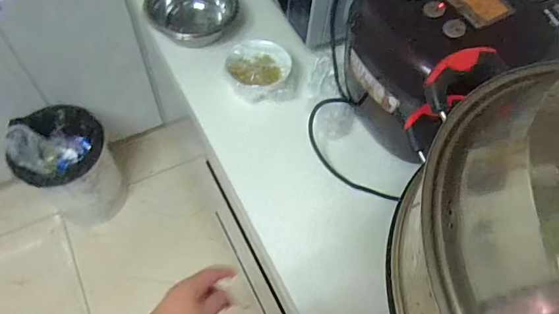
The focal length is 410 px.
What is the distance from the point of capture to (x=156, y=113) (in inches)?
61.98

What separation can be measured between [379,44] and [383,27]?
0.075 feet

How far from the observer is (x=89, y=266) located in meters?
1.466

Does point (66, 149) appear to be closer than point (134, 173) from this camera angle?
Yes

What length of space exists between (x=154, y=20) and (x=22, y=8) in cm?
51.3

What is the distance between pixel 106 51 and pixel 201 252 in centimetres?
77.9

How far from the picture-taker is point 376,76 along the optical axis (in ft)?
1.845

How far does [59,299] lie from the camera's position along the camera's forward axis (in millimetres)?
1420

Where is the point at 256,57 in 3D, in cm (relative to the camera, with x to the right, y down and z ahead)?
(-4.0, -17.4, 70.9)

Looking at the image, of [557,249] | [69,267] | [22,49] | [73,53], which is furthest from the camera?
[69,267]

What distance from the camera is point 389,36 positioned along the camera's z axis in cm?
55.1

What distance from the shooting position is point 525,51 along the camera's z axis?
52.0cm

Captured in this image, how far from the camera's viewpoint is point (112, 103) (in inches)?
57.39

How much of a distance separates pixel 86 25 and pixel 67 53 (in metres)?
0.103

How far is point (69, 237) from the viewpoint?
4.714ft

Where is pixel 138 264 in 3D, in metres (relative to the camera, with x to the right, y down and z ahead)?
(-0.526, 0.401, 1.509)

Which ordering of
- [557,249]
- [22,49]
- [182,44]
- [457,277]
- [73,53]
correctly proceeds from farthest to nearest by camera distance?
[73,53] > [22,49] > [182,44] > [457,277] > [557,249]

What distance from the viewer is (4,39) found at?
107.5 cm

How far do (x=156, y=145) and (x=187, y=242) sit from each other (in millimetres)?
389

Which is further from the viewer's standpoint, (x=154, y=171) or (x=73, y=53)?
(x=154, y=171)

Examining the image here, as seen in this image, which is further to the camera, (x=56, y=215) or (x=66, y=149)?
(x=56, y=215)

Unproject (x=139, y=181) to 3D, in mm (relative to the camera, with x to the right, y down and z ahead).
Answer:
(-531, 94, 1539)

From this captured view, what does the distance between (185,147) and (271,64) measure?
90.9 cm
